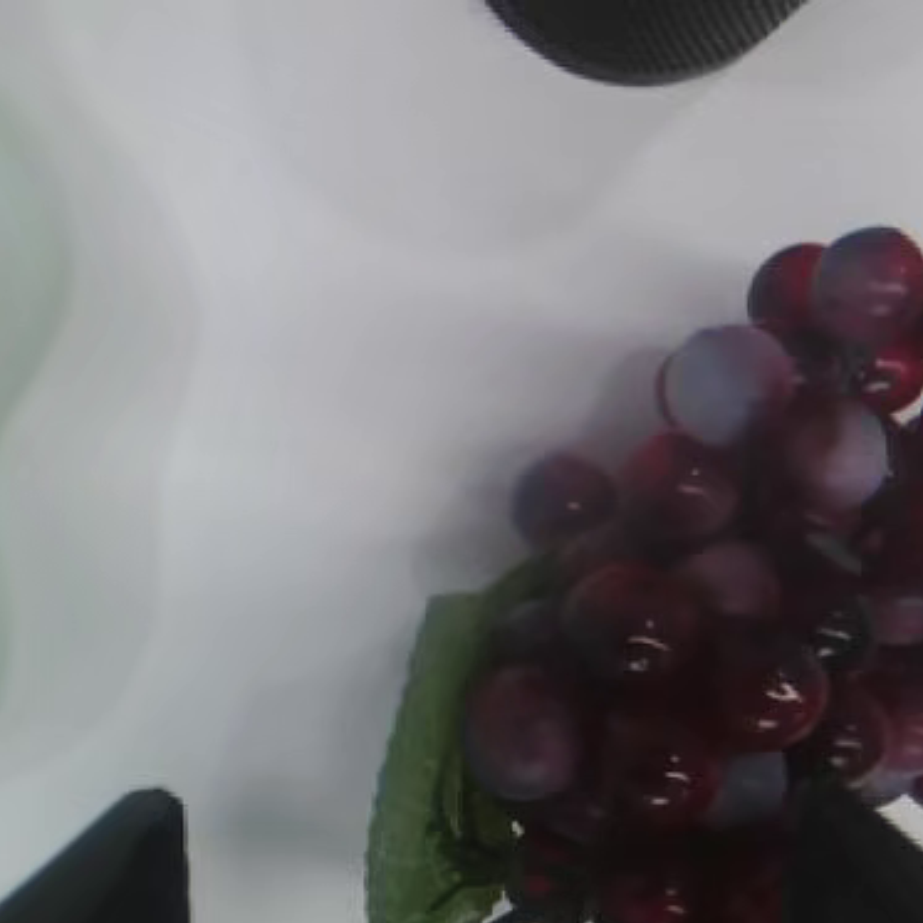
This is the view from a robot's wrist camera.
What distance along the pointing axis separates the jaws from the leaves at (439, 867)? Around 5.2 cm forward.
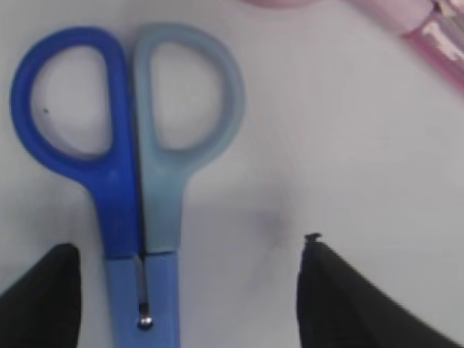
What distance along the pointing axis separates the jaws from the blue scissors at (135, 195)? Around 0.7 cm forward.
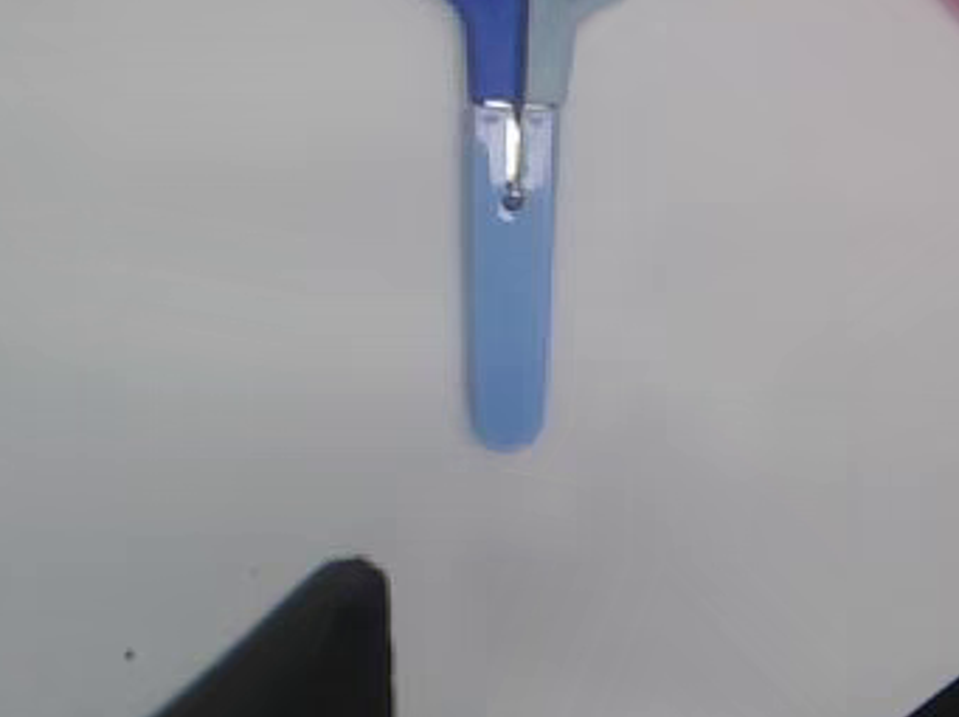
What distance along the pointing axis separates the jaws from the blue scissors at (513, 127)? Around 16.2 cm forward.
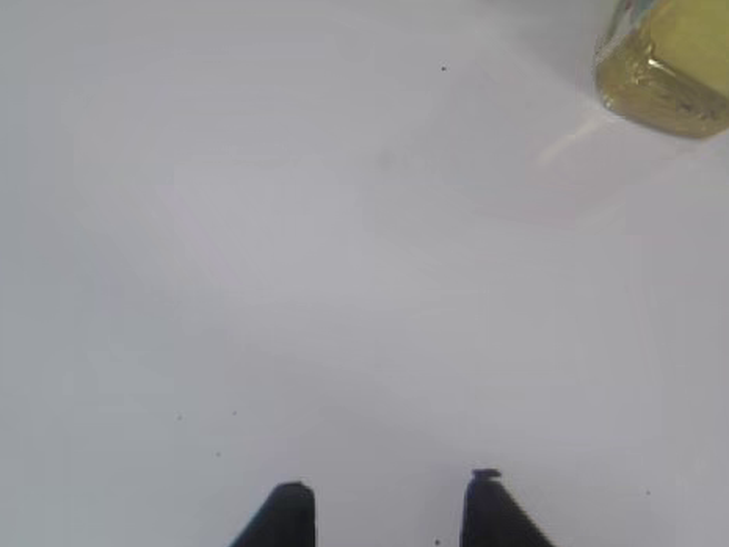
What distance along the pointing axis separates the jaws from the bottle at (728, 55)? Around 16.4 cm forward.
